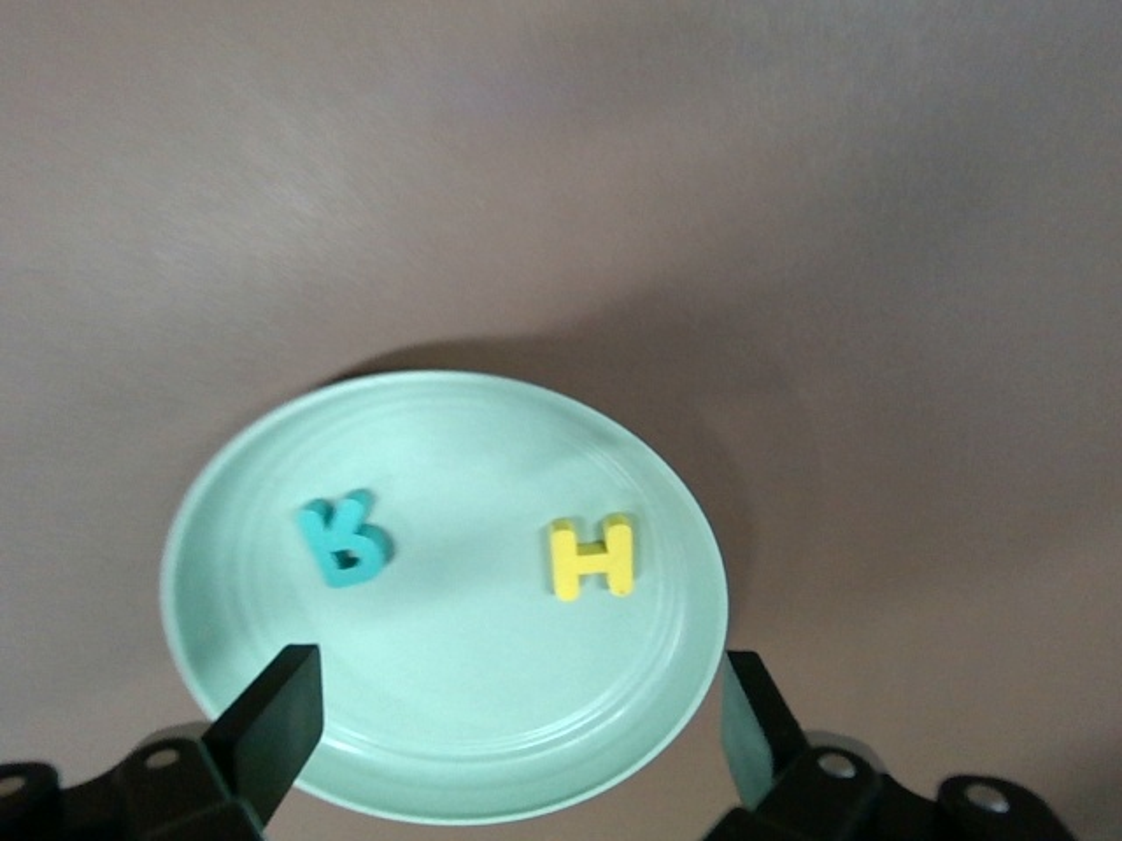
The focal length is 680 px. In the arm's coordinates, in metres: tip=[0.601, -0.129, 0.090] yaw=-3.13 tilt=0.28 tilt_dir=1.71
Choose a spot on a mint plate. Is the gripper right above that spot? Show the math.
Mint plate: pixel (474, 703)
Going straight down, the gripper lands at: (527, 508)
Error right in the image ~ -0.026 m
Error up in the image ~ -0.093 m
Image right, in the arm's axes = (cos(yaw), sin(yaw)) = (cos(-3.13), sin(-3.13)) = (-1.000, -0.012)
Image up, in the arm's axes = (-sin(yaw), cos(yaw)) = (0.012, -1.000)
Move = error right * image right + error up * image up = -0.026 * (-1.000, -0.012) + (-0.093) * (0.012, -1.000) = (0.025, 0.093) m
Target = tip + move = (0.601, -0.129) + (0.025, 0.093) = (0.626, -0.036) m
Length of the move = sqrt(0.025**2 + 0.093**2) = 0.096 m
Lined up (within 0.02 m)? 0.096 >= 0.02, so no
